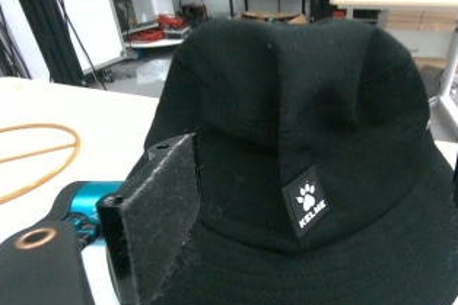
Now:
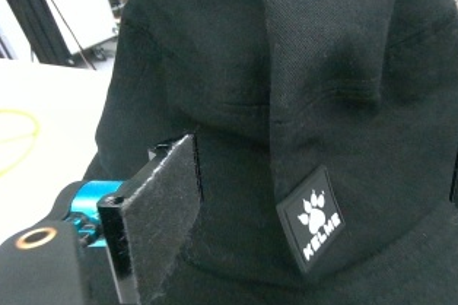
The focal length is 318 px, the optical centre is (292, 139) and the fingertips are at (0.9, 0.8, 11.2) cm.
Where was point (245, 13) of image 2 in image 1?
[263, 61]
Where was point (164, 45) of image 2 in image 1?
[202, 79]
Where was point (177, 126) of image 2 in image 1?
[209, 137]
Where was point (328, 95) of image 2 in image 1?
[319, 116]
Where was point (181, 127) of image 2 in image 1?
[212, 138]
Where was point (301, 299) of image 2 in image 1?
[296, 264]
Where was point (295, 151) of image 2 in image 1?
[295, 152]
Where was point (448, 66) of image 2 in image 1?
[407, 98]
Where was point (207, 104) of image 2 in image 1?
[233, 120]
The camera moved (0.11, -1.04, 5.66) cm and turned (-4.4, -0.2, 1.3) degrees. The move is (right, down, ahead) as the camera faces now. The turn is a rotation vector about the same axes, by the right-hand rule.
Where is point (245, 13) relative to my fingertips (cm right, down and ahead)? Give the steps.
Match in image 1: (263, 61)
Lens distortion: small
Corrected for the turn = (263, 61) rotated by (4.4, 0.2, -1.3) degrees = (261, 35)
Disparity in y = 35 - 13 = 22 px
Pixels from centre = 35 - 139 = -104 px
Depth = (focal length · move down - pixels from centre · move ahead) / disparity = (318 · (-1.04) - (-104) · 5.66) / 22 = (-330.72 - (-588.64)) / 22 = 257.92 / 22 = 11.7 cm
Right of the camera = (x - centre x) · depth / focal length = (245 - 292) · 11.7 / 318 = -1.7 cm
Down from the camera = (y - centre y) · depth / focal length = (13 - 139) · 11.7 / 318 = -4.6 cm
Offset = (right, down, depth) - fingertips = (-1.7, -4.6, 11.7) - (0.9, 0.8, 11.2) = (-2.6, -5.4, 0.5) cm
Between the fingers? no
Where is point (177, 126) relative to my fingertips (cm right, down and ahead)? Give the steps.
Match in image 1: (209, 137)
Lens distortion: small
Corrected for the turn = (209, 137) rotated by (4.4, 0.2, -1.3) degrees = (210, 114)
Disparity in x = 210 - 177 = 33 px
Pixels from centre = 210 - 292 = -82 px
Depth = (focal length · move right - pixels from centre · move ahead) / disparity = (318 · 0.11 - (-82) · 5.66) / 33 = (34.98 - (-464.12)) / 33 = 499.1 / 33 = 15.1 cm
Right of the camera = (x - centre x) · depth / focal length = (177 - 292) · 15.1 / 318 = -5.5 cm
Down from the camera = (y - centre y) · depth / focal length = (126 - 139) · 15.1 / 318 = -0.6 cm
Offset = (right, down, depth) - fingertips = (-5.5, -0.6, 15.1) - (0.9, 0.8, 11.2) = (-6.4, -1.4, 3.9) cm
Between the fingers? no
